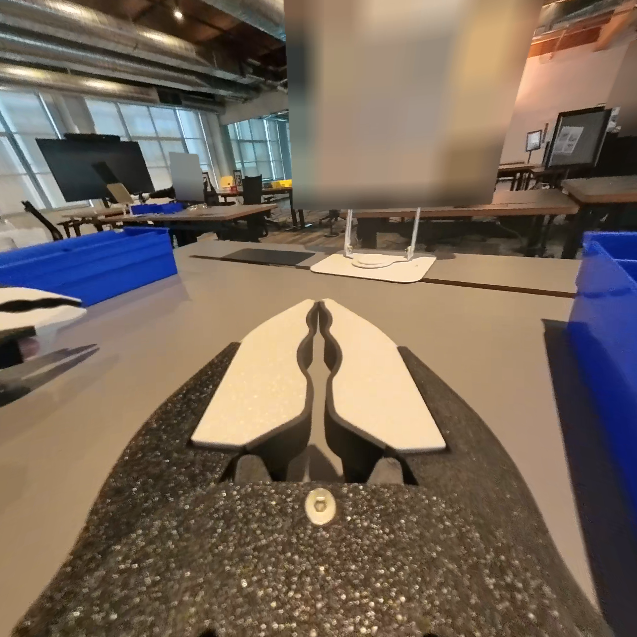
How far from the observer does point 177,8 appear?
3.69 metres

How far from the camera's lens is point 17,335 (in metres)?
0.27

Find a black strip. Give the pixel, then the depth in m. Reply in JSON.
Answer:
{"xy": [268, 256], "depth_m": 0.693}

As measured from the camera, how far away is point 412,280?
0.45 m

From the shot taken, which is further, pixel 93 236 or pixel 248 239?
pixel 248 239

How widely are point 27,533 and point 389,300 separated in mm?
409

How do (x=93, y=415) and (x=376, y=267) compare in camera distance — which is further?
(x=376, y=267)

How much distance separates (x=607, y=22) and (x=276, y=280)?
8146mm

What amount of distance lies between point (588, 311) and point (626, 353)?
92 mm

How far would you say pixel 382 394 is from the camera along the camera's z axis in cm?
7.5

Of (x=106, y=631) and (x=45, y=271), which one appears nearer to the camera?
(x=106, y=631)

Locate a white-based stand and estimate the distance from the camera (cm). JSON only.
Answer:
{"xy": [375, 265], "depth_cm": 52.3}

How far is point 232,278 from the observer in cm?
56.4

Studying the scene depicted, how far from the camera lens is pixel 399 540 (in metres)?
0.04

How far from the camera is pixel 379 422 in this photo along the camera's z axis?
0.07 metres

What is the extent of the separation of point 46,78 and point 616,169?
304.21 inches

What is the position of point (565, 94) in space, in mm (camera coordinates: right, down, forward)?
(4588, -4157, 4965)

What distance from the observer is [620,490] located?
0.16 m

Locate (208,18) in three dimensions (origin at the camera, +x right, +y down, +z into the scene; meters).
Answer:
(-1.650, -4.506, 4.008)
